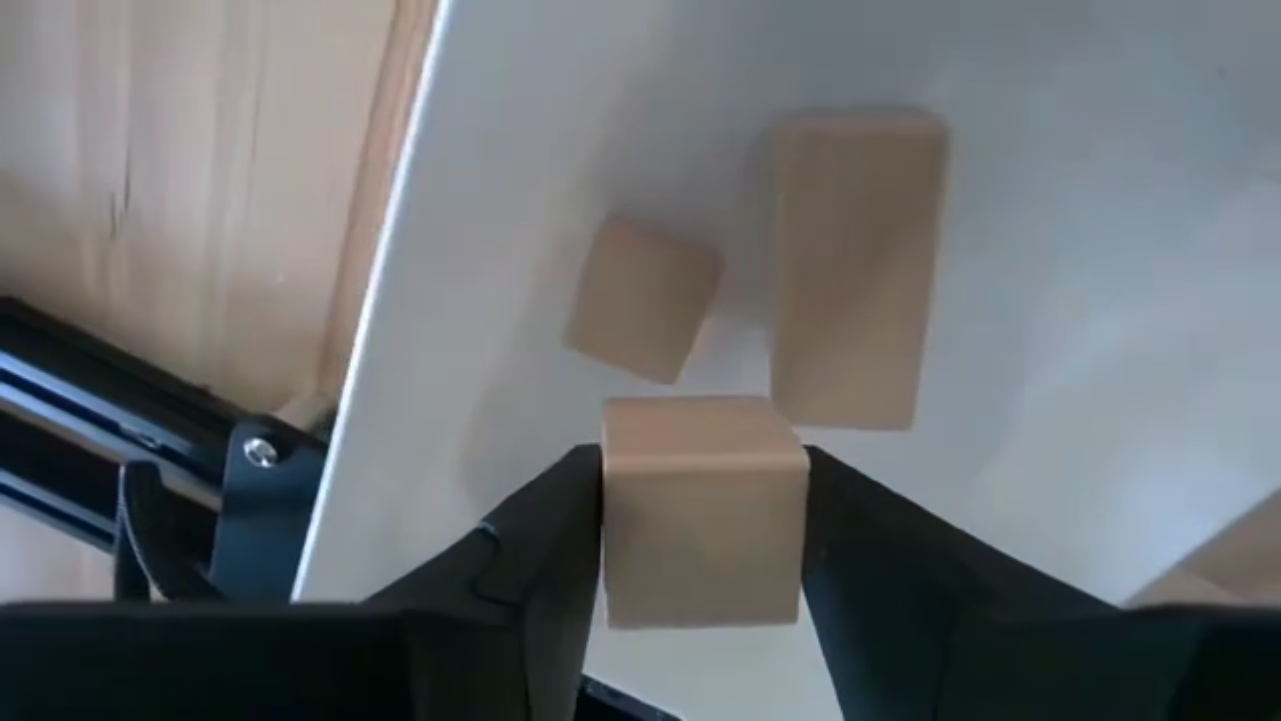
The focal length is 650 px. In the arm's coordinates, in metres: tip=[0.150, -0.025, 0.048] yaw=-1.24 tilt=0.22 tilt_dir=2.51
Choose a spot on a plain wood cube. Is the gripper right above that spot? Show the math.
Plain wood cube: at (699, 507)
Spot straight below the gripper: (705, 479)
Offset right in the picture: about 0.001 m
Offset up in the picture: about 0.007 m (as if seen from straight overhead; perspective puts the point's pixel below the landing spot)
Picture right, in the arm's axes = (cos(yaw), sin(yaw)) = (cos(-1.24), sin(-1.24)) = (0.325, -0.946)
Picture up, in the arm's axes = (-sin(yaw), cos(yaw)) = (0.946, 0.325)
Move = offset right * picture right + offset up * picture up = 0.001 * (0.325, -0.946) + 0.007 * (0.946, 0.325) = (0.007, 0.001) m
Target = tip + move = (0.150, -0.025) + (0.007, 0.001) = (0.157, -0.024) m
Length of the move = sqrt(0.007^2 + 0.001^2) = 0.007 m
Lined up (within 0.02 m)? 0.007 < 0.02, so yes
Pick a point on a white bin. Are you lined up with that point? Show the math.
White bin: at (1083, 239)
Spot straight below the gripper: (705, 479)
Offset right in the picture: about 0.077 m
Offset up in the picture: about 0.027 m
Picture right, in the arm's axes = (cos(yaw), sin(yaw)) = (cos(-1.24), sin(-1.24)) = (0.325, -0.946)
Picture up, in the arm's axes = (-sin(yaw), cos(yaw)) = (0.946, 0.325)
Move = offset right * picture right + offset up * picture up = 0.077 * (0.325, -0.946) + 0.027 * (0.946, 0.325) = (0.051, -0.064) m
Target = tip + move = (0.150, -0.025) + (0.051, -0.064) = (0.201, -0.089) m
Length of the move = sqrt(0.051^2 + (-0.064)^2) = 0.082 m
Lined up (within 0.02 m)? 0.082 >= 0.02, so no
